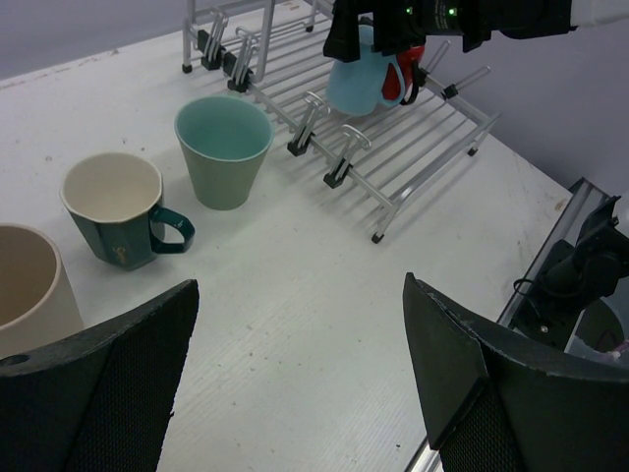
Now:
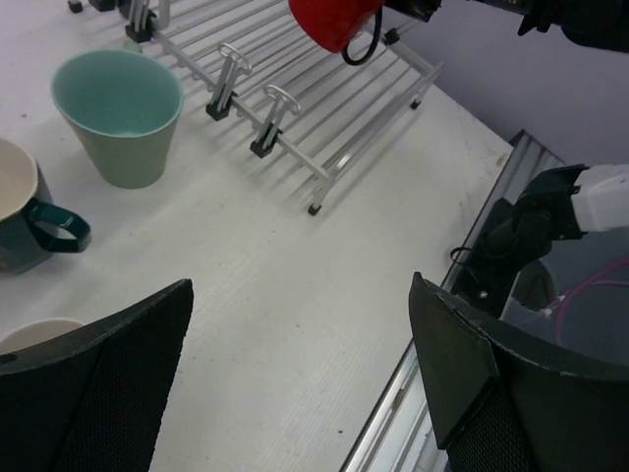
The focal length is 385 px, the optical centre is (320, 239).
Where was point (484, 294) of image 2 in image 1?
[544, 329]
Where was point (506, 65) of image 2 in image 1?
[563, 116]
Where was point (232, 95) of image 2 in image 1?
[311, 135]
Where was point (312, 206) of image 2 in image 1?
[375, 235]
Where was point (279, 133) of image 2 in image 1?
[350, 167]
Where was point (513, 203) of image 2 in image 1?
[573, 244]
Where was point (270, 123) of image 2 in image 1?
[343, 158]
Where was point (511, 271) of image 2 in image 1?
[573, 308]
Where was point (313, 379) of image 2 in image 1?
[372, 391]
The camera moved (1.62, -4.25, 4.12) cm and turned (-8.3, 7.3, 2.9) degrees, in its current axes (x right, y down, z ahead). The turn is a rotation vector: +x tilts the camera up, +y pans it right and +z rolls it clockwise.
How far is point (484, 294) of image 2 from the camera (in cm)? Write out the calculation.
Match in image 1: (544, 329)
Lens distortion: small
With the camera's turn undone = (544, 329) rotated by (8.3, -7.3, -2.9) degrees = (481, 259)
Parallax in y = 259 - 294 = -35 px
Pixels from centre = 259 - 239 = 20 px
Depth = (focal length * move down - pixels from centre * move ahead) / parallax = (385 * (-4.25) - 20 * 4.12) / (-35) = (-1636.25 - 82.4) / (-35) = -1718.65 / (-35) = 49.1 cm
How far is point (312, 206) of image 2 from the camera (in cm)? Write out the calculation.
Match in image 1: (375, 235)
Lens distortion: small
With the camera's turn undone = (375, 235) rotated by (8.3, -7.3, -2.9) degrees = (324, 177)
Parallax in y = 177 - 206 = -29 px
Pixels from centre = 177 - 239 = -62 px
Depth = (focal length * move down - pixels from centre * move ahead) / parallax = (385 * (-4.25) - (-62) * 4.12) / (-29) = (-1636.25 - (-255.44)) / (-29) = -1380.81 / (-29) = 47.6 cm
